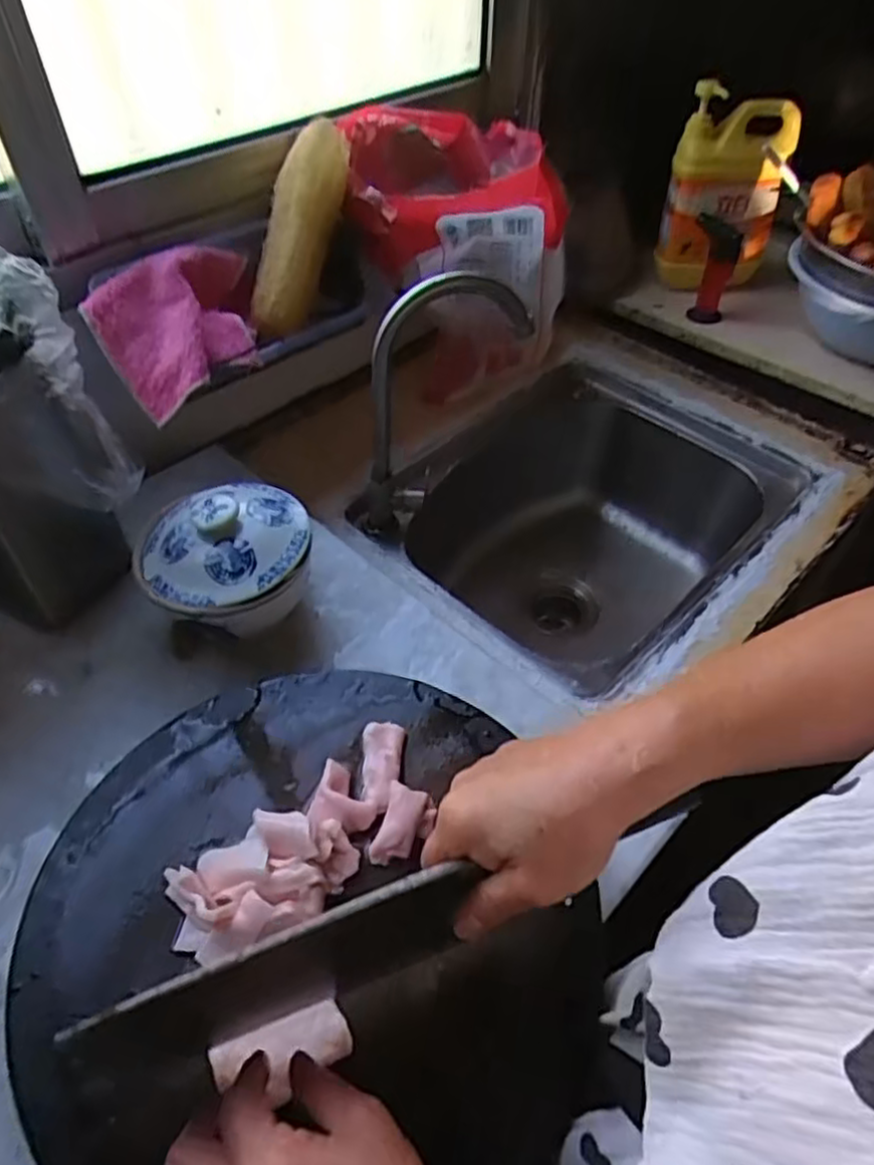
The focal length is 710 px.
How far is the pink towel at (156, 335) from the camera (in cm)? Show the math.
Endpoints: (106, 359), (248, 259)
Physical size ≈ 16.0 cm
Size in pixels = √((248 - 106)² + (359 - 259)²) = 174 px
Distance from the camera = focal length × physical size / size in pixels = 710 × 16.0 / 174 = 65.3 cm
